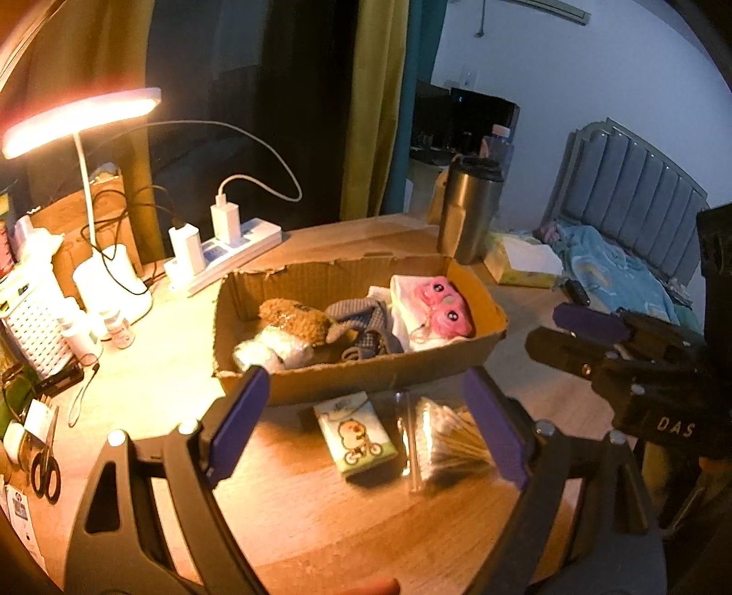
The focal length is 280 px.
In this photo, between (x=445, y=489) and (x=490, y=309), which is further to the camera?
(x=490, y=309)

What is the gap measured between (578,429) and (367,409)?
24.1cm

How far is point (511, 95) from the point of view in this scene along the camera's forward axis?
1366 mm

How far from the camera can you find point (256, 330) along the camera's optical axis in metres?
0.287

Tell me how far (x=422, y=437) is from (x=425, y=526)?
7.6cm

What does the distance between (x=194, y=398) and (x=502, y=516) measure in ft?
0.968

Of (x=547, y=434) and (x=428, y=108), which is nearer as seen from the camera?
(x=547, y=434)

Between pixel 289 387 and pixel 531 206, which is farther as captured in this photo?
pixel 531 206

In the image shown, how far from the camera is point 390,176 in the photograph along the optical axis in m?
1.024

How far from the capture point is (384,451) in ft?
0.606

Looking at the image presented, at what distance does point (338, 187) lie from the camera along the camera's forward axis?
3.231 feet

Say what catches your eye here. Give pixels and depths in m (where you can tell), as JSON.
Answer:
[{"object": "lamp", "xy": [82, 119]}, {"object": "power strip", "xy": [228, 256], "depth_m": 0.359}, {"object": "pink plush", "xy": [444, 306], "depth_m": 0.289}, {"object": "cartoon tissue pack", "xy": [357, 439], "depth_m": 0.190}, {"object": "shallow cardboard box", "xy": [366, 373], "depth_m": 0.210}, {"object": "brown plush", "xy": [293, 320], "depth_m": 0.257}]

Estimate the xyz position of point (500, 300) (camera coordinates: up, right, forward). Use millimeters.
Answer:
(-6, 202, 379)

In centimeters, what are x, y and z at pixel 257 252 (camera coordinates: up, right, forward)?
(6.7, -16.2, 40.4)

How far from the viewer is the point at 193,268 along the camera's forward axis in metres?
0.313

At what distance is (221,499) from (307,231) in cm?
42.6

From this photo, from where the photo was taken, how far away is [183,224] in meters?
0.297

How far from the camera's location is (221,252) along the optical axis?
362mm
